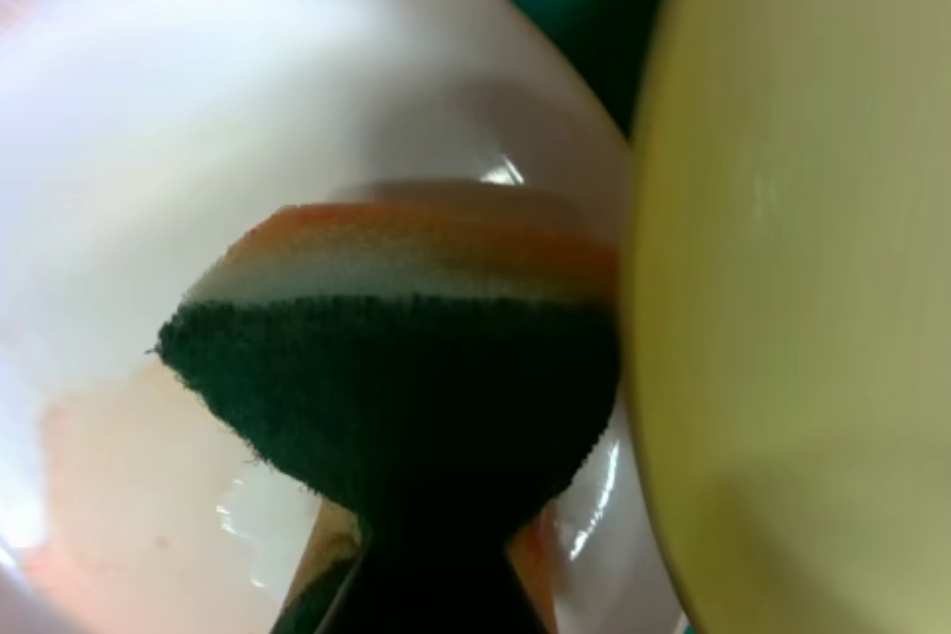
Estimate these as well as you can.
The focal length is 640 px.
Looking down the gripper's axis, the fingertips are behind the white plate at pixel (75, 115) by 0.05 m.
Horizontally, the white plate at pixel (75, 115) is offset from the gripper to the left.
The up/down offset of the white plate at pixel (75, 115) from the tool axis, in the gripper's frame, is 0.06 m up.
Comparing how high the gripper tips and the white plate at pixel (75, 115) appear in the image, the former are lower.
